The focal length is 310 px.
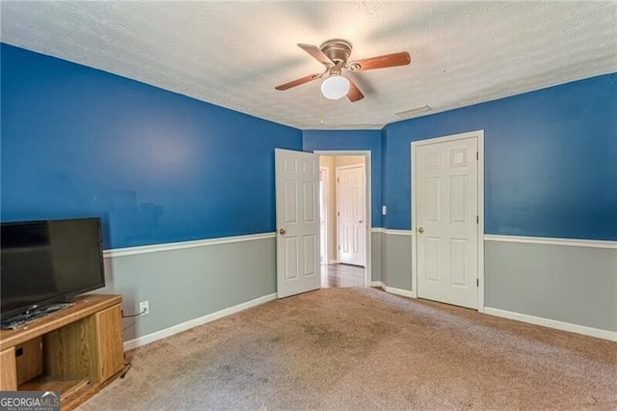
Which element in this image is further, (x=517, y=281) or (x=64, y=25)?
(x=517, y=281)

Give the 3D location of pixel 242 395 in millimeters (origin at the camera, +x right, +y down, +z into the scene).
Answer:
(-429, 1232, 2000)

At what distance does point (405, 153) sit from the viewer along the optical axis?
158 inches

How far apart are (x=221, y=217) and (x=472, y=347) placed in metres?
2.70

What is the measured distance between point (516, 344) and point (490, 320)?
1.80 feet

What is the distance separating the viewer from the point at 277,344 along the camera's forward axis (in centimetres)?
268

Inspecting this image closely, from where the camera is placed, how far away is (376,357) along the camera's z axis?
8.02 ft

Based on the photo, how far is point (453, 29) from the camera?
1955 mm

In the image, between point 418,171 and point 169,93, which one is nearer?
point 169,93

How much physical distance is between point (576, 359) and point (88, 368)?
11.7ft

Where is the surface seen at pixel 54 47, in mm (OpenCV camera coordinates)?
(-1758, -1091, 2129)

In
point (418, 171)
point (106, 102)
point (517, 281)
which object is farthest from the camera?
point (418, 171)

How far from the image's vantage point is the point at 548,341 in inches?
106

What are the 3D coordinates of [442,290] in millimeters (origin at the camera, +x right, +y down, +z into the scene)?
(1634, 1036, 3736)

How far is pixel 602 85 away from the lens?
8.82ft

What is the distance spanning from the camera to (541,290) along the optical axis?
3023mm

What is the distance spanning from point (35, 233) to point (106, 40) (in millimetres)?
1315

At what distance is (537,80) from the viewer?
2.78 metres

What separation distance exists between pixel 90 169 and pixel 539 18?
10.8 ft

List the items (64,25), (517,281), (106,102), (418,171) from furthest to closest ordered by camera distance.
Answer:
1. (418,171)
2. (517,281)
3. (106,102)
4. (64,25)

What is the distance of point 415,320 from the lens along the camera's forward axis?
10.4 feet

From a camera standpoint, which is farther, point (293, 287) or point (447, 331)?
point (293, 287)

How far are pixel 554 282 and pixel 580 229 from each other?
554mm
